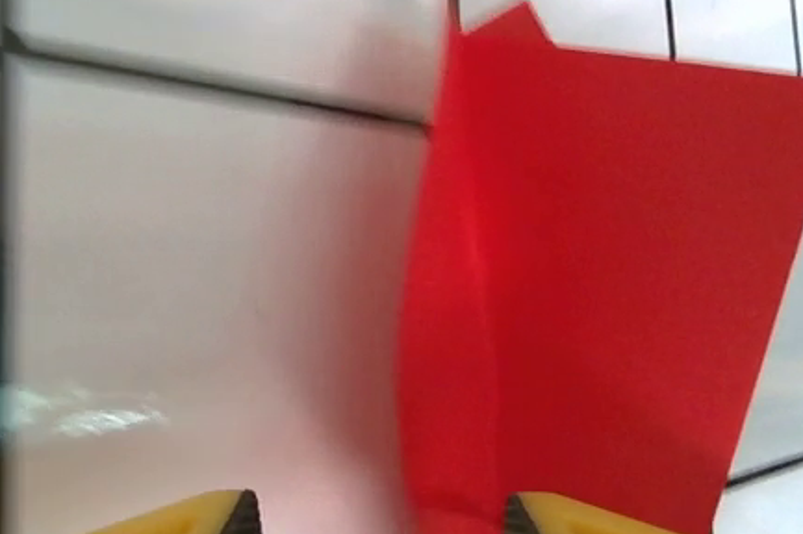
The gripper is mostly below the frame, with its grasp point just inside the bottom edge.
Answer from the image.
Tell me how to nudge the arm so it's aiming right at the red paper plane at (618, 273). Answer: 49 mm right and 2 mm up should do it.
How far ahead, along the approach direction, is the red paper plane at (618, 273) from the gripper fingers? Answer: The red paper plane at (618, 273): 65 mm.
